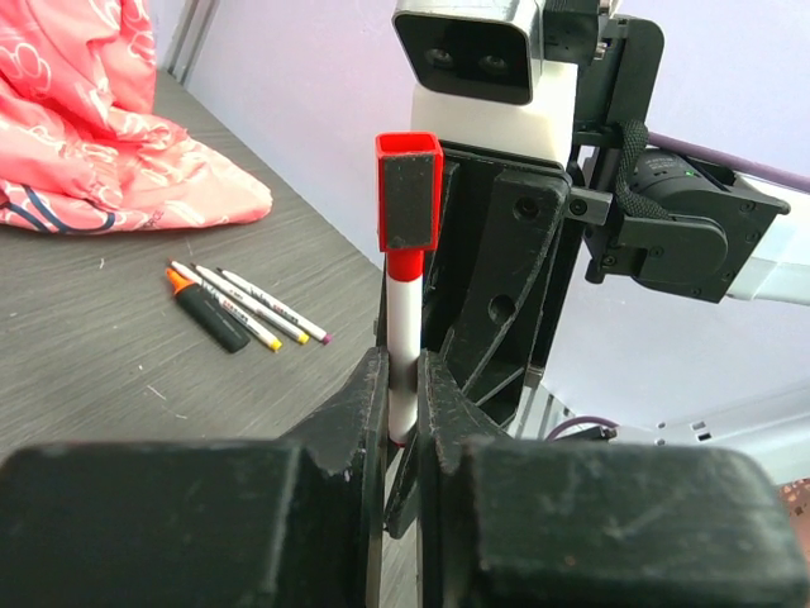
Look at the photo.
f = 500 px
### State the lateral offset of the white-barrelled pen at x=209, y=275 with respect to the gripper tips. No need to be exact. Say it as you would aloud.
left: nineteen centimetres

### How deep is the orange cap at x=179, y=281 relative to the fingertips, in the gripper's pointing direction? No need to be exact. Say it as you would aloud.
twenty-two centimetres

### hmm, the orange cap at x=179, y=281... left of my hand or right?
left

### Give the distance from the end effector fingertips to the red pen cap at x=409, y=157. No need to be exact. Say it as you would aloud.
seven centimetres

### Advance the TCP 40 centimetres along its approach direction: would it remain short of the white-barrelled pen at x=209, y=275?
no

